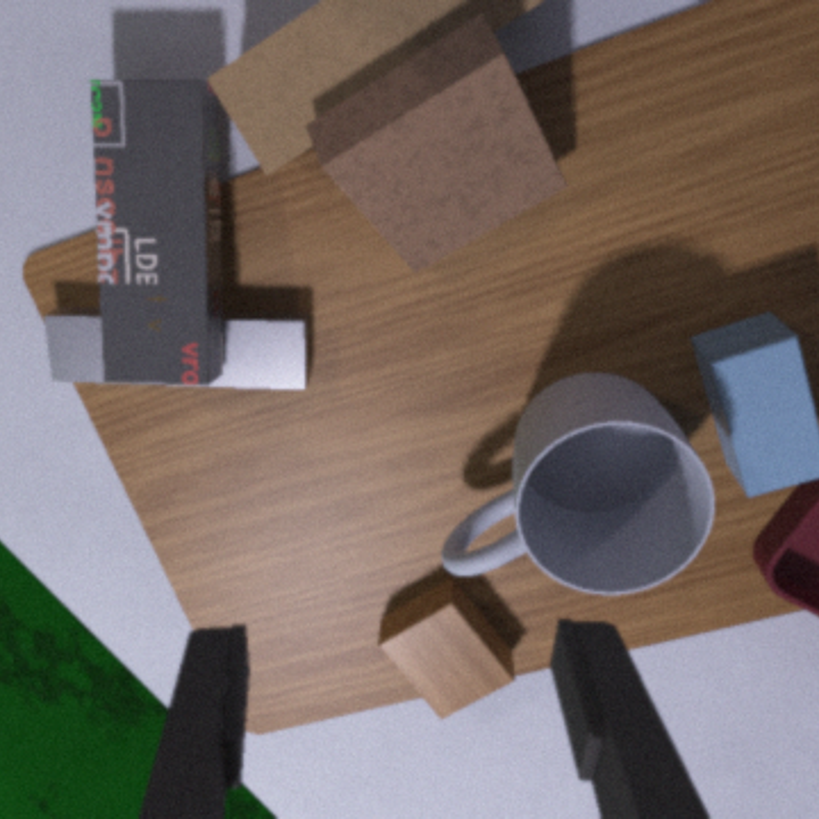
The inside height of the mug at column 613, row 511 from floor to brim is 6.3 centimetres.
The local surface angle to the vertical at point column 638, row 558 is 2°.
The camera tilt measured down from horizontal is 68°.
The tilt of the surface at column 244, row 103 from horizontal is 0°.
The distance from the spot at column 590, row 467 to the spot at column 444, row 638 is 10.6 centimetres.
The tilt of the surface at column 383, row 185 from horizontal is 46°.
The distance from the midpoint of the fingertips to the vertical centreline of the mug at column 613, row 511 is 12.0 centimetres.
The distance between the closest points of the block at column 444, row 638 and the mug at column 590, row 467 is 3.0 centimetres.
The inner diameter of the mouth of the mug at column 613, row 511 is 7.3 centimetres.
